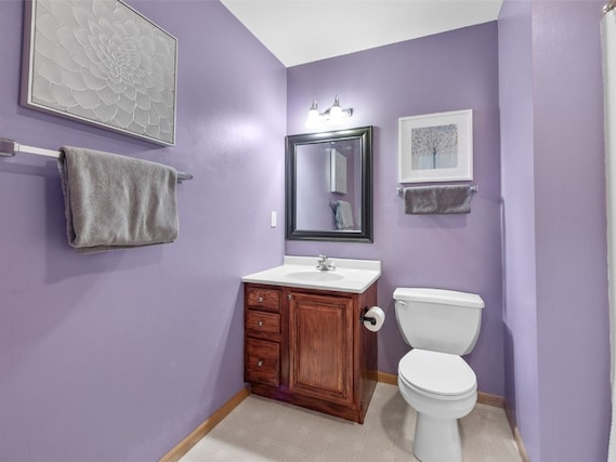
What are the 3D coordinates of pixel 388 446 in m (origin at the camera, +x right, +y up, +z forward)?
(0.43, -1.14, 1.47)

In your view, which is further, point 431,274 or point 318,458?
point 431,274

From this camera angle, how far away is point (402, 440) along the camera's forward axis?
59.1 inches

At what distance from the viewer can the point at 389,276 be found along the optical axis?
2047 mm

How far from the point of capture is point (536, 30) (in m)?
1.10

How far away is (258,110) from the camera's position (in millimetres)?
2039

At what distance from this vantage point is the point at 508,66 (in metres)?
1.51

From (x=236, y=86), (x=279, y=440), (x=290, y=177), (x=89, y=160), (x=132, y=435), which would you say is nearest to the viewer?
(x=89, y=160)

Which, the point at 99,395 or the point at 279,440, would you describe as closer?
the point at 99,395

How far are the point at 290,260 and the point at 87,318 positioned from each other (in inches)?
57.3

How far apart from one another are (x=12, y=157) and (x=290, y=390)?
170cm

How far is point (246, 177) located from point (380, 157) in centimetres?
100

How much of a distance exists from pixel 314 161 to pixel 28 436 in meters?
2.06

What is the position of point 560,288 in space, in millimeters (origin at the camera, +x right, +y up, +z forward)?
(997, -226, 1069)

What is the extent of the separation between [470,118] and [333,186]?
1033 mm

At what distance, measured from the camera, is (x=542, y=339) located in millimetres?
1100

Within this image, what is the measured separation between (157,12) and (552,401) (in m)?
2.39

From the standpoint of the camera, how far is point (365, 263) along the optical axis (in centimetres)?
210

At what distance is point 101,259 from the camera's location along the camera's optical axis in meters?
1.12

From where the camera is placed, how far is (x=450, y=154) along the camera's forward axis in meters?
1.88

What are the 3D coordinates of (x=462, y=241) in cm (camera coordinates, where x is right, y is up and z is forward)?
(105, -7, 185)

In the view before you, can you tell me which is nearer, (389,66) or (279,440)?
(279,440)

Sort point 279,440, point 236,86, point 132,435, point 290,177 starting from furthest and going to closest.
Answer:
point 290,177 → point 236,86 → point 279,440 → point 132,435
